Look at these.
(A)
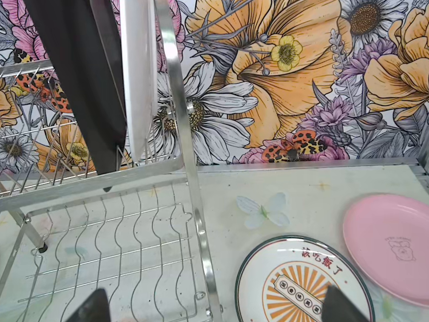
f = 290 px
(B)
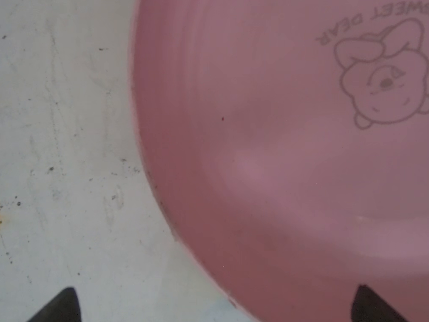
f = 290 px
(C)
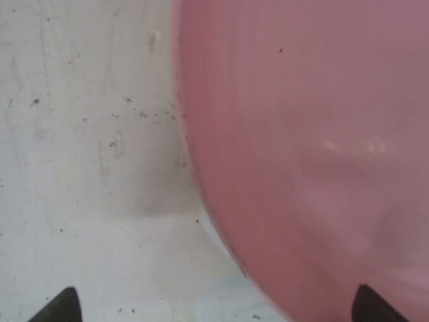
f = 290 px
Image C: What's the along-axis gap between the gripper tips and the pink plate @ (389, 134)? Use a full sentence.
Measured along the approach axis, the fingertips are short of the pink plate @ (389, 134) by 0.030 metres.

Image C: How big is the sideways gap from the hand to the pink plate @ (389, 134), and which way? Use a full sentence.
For the fingers to line up with the pink plate @ (389, 134), the hand should shift 0.064 metres right.

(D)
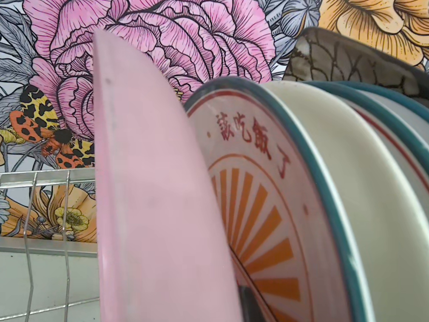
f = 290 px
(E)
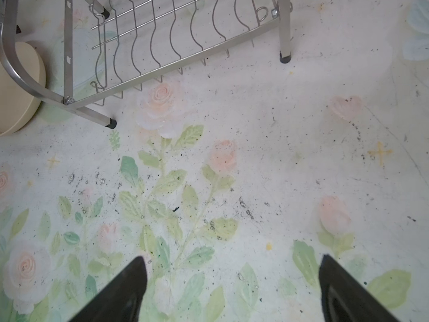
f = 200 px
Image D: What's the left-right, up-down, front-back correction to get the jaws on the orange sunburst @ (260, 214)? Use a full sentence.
My fingers reach the orange sunburst @ (260, 214) once I move 0.021 metres right, 0.005 metres up and 0.035 metres forward.

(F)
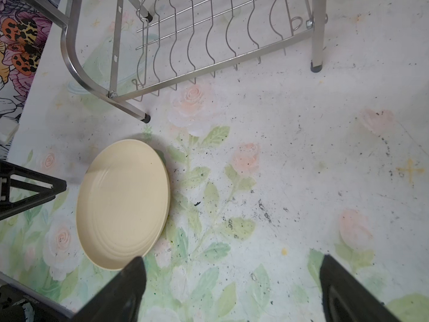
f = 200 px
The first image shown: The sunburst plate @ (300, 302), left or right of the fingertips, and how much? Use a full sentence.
The lateral offset of the sunburst plate @ (300, 302) from the gripper fingertips is 0.136 metres right.

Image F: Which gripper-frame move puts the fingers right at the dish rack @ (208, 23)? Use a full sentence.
To bring the fingertips to the dish rack @ (208, 23), the gripper must move 0.040 metres left, 0.119 metres up and 0.390 metres forward.

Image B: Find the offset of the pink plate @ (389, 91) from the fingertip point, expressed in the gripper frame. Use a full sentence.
Seen from the gripper's frame, the fingertips reach the pink plate @ (389, 91) by moving 0.074 metres right, 0.051 metres up and 0.053 metres forward.

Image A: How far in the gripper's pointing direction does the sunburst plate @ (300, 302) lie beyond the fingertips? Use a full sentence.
The approach depth from the fingertips to the sunburst plate @ (300, 302) is about 0.225 metres.

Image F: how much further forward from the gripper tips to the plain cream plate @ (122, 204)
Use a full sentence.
The plain cream plate @ (122, 204) lies ahead of the gripper tips, along the gripper axis, by 0.227 metres.

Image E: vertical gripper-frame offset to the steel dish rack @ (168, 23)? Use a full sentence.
The gripper's vertical error to the steel dish rack @ (168, 23), expressed in its own frame, is 0.117 metres up.

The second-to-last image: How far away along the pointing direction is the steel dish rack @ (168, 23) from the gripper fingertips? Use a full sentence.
The gripper's remaining advance to be level with the steel dish rack @ (168, 23) is 0.366 metres.

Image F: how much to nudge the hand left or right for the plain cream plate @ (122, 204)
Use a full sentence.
The horizontal offset in the image from the tool tip to the plain cream plate @ (122, 204) is 0.195 metres left.

